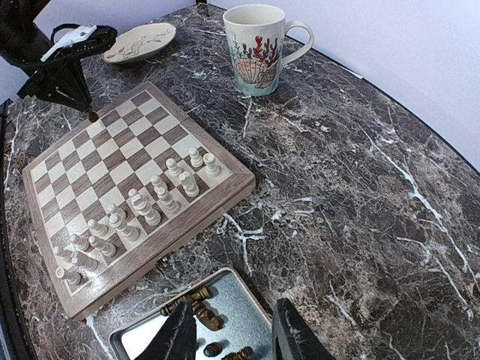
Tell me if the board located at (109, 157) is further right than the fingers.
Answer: no
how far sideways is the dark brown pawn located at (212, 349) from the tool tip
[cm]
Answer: Probably 2.1 cm to the left.
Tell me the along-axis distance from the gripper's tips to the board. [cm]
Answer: That'd be 26.3 cm.
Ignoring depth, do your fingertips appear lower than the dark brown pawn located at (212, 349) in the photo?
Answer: No.
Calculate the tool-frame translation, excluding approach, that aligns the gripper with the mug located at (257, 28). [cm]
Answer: Move the gripper 3.1 cm to the right and 14.1 cm up.
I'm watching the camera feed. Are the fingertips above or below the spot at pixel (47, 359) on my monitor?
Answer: In the picture, the fingertips are above the spot at pixel (47, 359).
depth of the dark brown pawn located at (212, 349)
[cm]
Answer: 22.2 cm.
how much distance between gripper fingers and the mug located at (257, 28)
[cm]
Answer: I estimate 33.3 cm.
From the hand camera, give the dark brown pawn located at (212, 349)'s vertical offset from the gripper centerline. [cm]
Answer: Moving 16.3 cm down aligns it.
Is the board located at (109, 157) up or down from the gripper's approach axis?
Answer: Go down.
